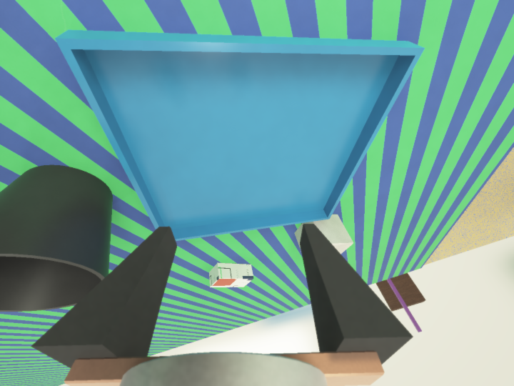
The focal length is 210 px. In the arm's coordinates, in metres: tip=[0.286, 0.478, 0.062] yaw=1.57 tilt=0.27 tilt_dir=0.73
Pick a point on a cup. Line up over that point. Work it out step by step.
Cup: at (53, 231)
Where the gripper would land: (221, 135)
Error right in the image ~ -0.109 m
Error up in the image ~ -0.011 m
Image right, in the arm's axes = (cos(yaw), sin(yaw)) = (cos(1.57), sin(1.57)) = (0.001, 1.000)
Image up, in the arm's axes = (-sin(yaw), cos(yaw)) = (-1.000, 0.001)
Move = error right * image right + error up * image up = -0.109 * (0.001, 1.000) + (-0.011) * (-1.000, 0.001) = (0.011, -0.109) m
Target = tip + move = (0.286, 0.478) + (0.011, -0.109) = (0.297, 0.369) m
Distance to move = sqrt(0.011**2 + (-0.109)**2) = 0.110 m
Lined up to begin with (within 0.02 m)? 0.110 >= 0.02, so no
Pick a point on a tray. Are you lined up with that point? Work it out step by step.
Tray: at (238, 120)
Where the gripper would land: (221, 135)
Error right in the image ~ 0.015 m
Error up in the image ~ 0.012 m
Image right, in the arm's axes = (cos(yaw), sin(yaw)) = (cos(1.57), sin(1.57)) = (0.001, 1.000)
Image up, in the arm's axes = (-sin(yaw), cos(yaw)) = (-1.000, 0.001)
Move = error right * image right + error up * image up = 0.015 * (0.001, 1.000) + 0.012 * (-1.000, 0.001) = (-0.012, 0.015) m
Target = tip + move = (0.286, 0.478) + (-0.012, 0.015) = (0.274, 0.493) m
Distance to move = sqrt((-0.012)**2 + 0.015**2) = 0.019 m
Lined up (within 0.02 m)? 0.019 < 0.02, so yes
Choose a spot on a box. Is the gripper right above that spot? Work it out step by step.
Box: at (230, 275)
Where the gripper would land: (221, 135)
Error right in the image ~ -0.019 m (measured in the arm's xy plane; from this camera angle, the point appears right of the landing spot)
Error up in the image ~ -0.253 m
Image right, in the arm's axes = (cos(yaw), sin(yaw)) = (cos(1.57), sin(1.57)) = (0.001, 1.000)
Image up, in the arm's axes = (-sin(yaw), cos(yaw)) = (-1.000, 0.001)
Move = error right * image right + error up * image up = -0.019 * (0.001, 1.000) + (-0.253) * (-1.000, 0.001) = (0.253, -0.019) m
Target = tip + move = (0.286, 0.478) + (0.253, -0.019) = (0.539, 0.459) m
Distance to move = sqrt(0.253**2 + (-0.019)**2) = 0.254 m
Lined up (within 0.02 m)? 0.254 >= 0.02, so no
